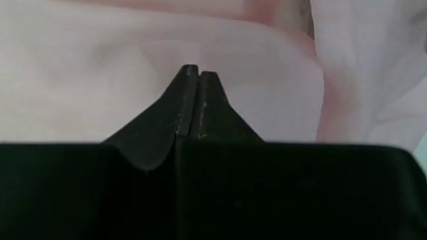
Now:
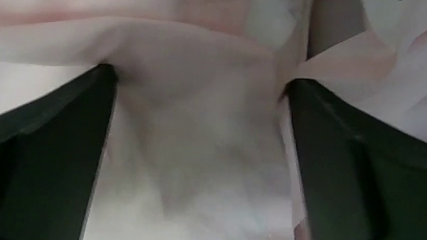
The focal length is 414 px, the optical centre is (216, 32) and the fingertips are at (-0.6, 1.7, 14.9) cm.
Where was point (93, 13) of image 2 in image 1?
[177, 5]
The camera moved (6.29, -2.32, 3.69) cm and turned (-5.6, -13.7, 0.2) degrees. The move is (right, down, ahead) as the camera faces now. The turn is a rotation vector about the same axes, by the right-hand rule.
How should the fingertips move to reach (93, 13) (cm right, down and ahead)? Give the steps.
In image 1: (177, 5)
Lens distortion: small
Corrected for the turn = (177, 5) rotated by (5.6, 13.7, -0.2) degrees = (277, -37)
Shift in x = 277 - 93 = 184 px
Pixels from centre = 277 - 216 = 61 px
Depth = (focal length * move right - pixels from centre * move ahead) / shift = (414 * 6.29 - 61 * 3.69) / 184 = (2604.06 - 225.09) / 184 = 2378.97 / 184 = 12.9 cm
Right of the camera = (x - centre x) * depth / focal length = (93 - 216) * 12.9 / 414 = -3.8 cm
Down from the camera = (y - centre y) * depth / focal length = (13 - 32) * 12.9 / 414 = -0.6 cm
From the fingertips = (right, down, depth) - fingertips = (-3.8, -0.6, 12.9) - (-0.6, 1.7, 14.9) = (-3.2, -2.3, -2.0) cm
Between the fingers? no
